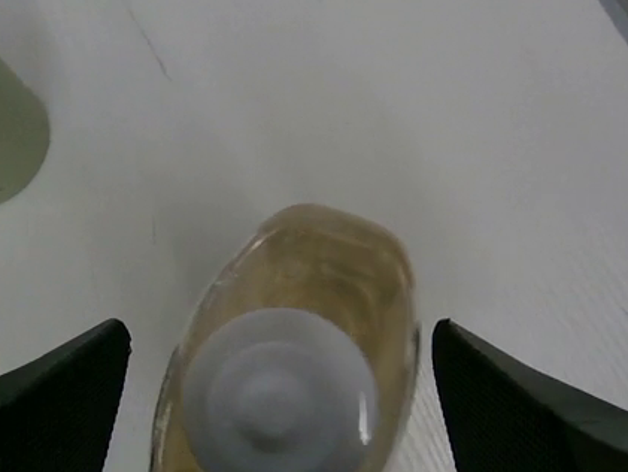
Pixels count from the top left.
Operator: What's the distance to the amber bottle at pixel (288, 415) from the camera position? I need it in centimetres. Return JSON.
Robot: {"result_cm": 8.8}
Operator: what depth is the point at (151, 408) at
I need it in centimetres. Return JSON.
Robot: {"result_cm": 25.3}
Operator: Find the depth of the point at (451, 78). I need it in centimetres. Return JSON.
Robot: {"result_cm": 29.4}
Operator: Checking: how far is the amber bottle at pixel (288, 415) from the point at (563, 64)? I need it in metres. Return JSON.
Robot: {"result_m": 0.269}
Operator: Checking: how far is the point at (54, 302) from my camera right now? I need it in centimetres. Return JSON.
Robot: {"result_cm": 26.2}
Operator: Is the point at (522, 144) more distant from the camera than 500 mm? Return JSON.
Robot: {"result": false}
